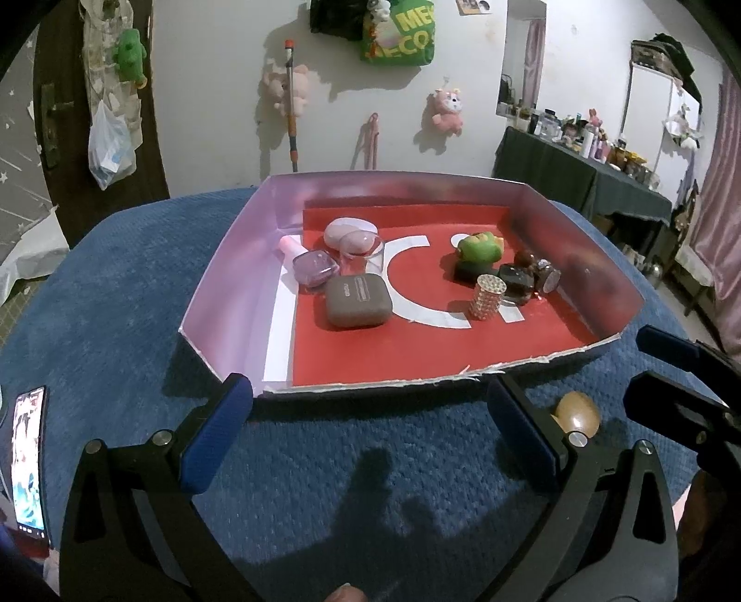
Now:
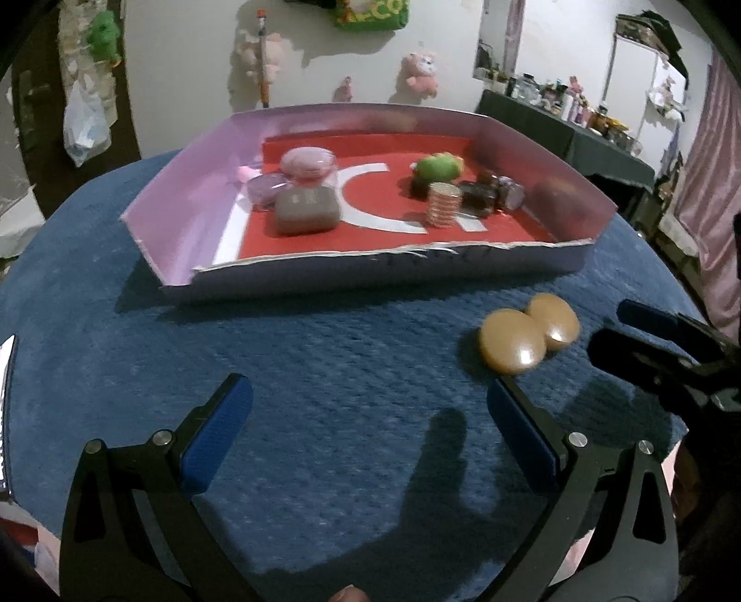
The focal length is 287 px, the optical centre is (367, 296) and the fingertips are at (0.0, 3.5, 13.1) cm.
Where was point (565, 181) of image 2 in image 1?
[596, 258]
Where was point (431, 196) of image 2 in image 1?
[477, 292]
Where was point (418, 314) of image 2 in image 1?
[464, 419]
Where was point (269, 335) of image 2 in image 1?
[331, 439]
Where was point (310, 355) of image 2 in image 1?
[370, 458]
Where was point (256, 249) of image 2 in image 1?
[310, 343]
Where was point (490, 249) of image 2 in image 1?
[533, 364]
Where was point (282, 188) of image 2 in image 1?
[330, 273]
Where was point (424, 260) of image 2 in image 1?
[477, 380]
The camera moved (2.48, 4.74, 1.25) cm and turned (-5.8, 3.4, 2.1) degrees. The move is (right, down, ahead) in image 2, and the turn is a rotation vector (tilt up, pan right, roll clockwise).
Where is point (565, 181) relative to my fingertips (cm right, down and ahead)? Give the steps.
Match in image 1: (596, 258)
Lens distortion: too large to triangulate
Estimated depth: about 19.8 cm
Right of the camera: about 17.9 cm
Down from the camera: about -10.4 cm
From the fingertips = (right, down, depth) - fingertips = (17.9, -10.4, 19.8) - (0.0, 3.5, 13.1) = (17.9, -13.9, 6.7) cm
Between the fingers? no
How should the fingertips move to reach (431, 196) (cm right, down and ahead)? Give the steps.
Match in image 1: (477, 292)
Lens distortion: too large to triangulate
Estimated depth: about 20.8 cm
Right of the camera: about 4.9 cm
Down from the camera: about -7.7 cm
From the fingertips = (right, down, depth) - fingertips = (4.9, -7.7, 20.8) - (0.0, 3.5, 13.1) = (4.9, -11.2, 7.7) cm
Between the fingers? no
